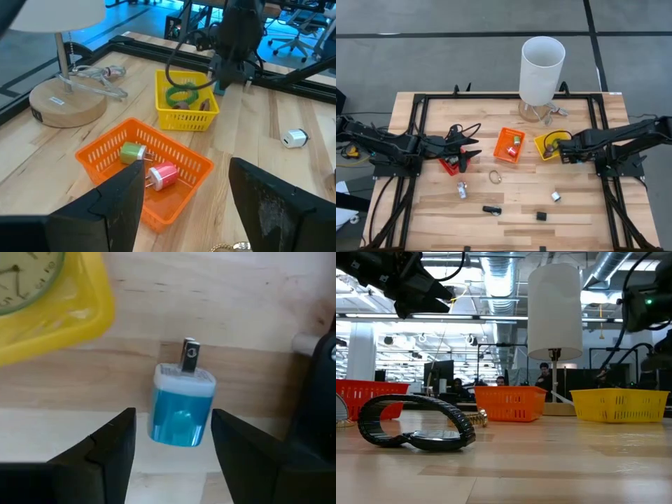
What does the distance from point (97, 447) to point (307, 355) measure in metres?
0.119

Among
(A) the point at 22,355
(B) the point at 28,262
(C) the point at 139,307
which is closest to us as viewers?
(A) the point at 22,355

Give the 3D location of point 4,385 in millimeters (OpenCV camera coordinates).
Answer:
(-87, 4, 114)

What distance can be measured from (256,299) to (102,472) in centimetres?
11.3

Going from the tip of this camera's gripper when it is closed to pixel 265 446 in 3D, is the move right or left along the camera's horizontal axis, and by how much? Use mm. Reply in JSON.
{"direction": "right", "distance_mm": 25}

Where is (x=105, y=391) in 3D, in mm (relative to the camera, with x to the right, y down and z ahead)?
(-35, 7, 125)

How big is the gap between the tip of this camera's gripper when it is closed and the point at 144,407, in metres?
0.028

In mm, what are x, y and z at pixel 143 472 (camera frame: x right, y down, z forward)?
(-16, 61, 145)

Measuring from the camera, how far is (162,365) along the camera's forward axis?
0.111 m

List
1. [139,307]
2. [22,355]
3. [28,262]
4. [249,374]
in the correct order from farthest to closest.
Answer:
[249,374], [139,307], [28,262], [22,355]

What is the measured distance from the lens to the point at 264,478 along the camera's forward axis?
0.211 feet

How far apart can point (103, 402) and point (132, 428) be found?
4.0 cm

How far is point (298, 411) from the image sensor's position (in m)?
0.126

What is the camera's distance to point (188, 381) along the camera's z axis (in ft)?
0.327

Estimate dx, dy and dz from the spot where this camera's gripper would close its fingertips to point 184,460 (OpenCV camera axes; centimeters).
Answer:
(0.7, 3.4, 3.8)

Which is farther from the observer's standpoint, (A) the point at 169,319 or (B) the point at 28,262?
(A) the point at 169,319

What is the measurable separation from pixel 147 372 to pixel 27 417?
7.2 cm

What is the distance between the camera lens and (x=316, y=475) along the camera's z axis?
0.154ft

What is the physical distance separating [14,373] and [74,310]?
0.047m

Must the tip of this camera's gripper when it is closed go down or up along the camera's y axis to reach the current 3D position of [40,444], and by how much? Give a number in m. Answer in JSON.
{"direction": "down", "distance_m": 0.020}

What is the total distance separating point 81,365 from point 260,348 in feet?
0.328

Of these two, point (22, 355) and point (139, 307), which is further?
point (139, 307)

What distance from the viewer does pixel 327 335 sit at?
0.379ft

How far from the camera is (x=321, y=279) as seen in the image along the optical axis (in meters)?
0.127

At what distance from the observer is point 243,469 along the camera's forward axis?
0.076m

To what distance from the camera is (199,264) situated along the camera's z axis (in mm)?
113
